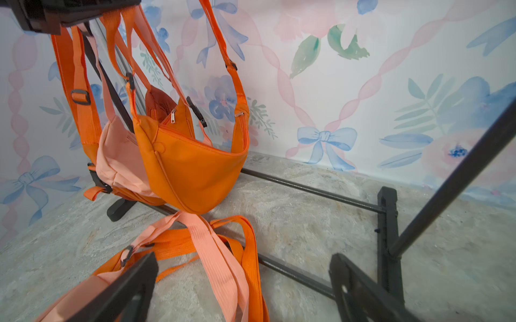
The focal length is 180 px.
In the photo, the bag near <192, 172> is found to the left of the gripper.
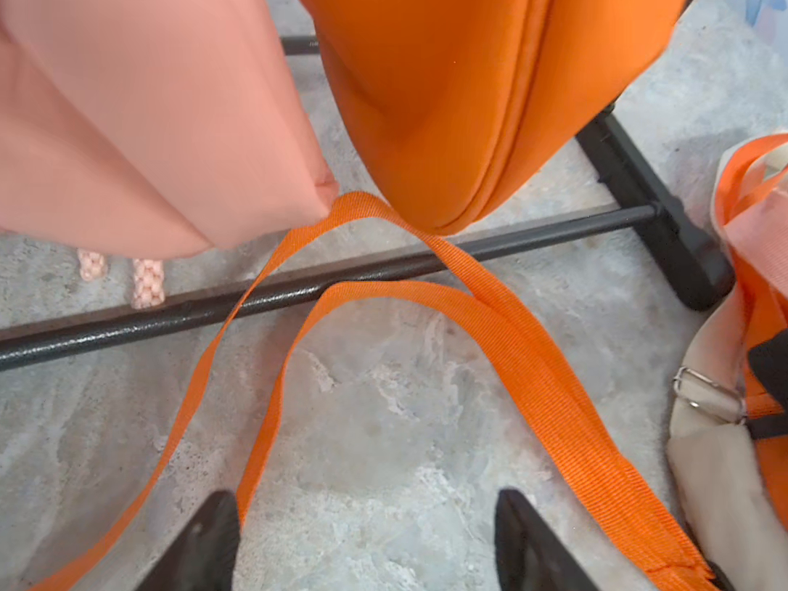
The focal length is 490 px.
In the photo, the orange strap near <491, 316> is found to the right of the gripper.
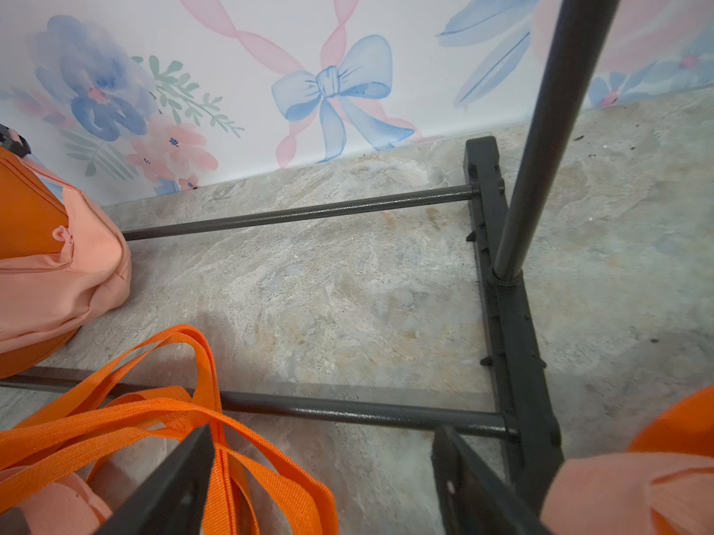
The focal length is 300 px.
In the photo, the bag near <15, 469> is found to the left of the gripper.
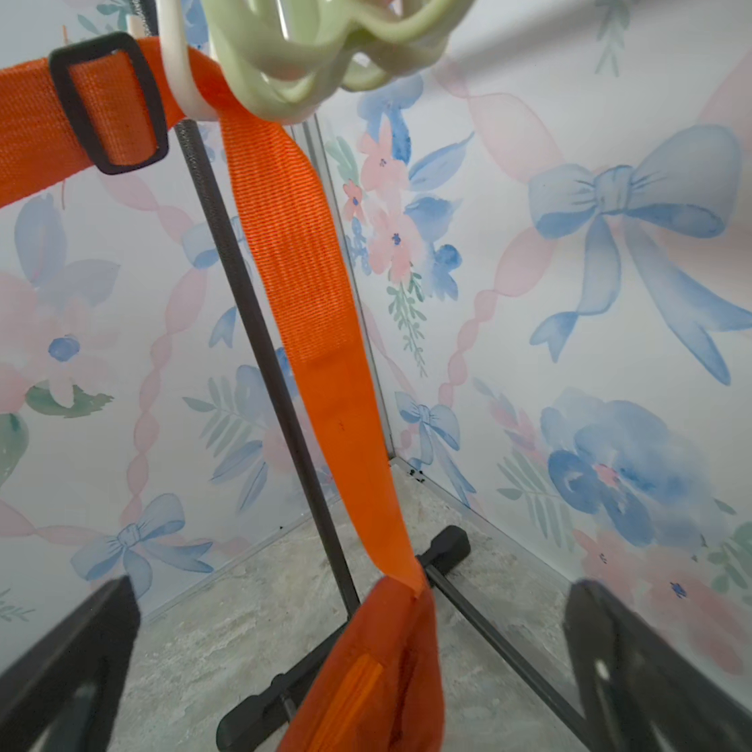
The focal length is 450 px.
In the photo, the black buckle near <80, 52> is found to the left of the gripper.
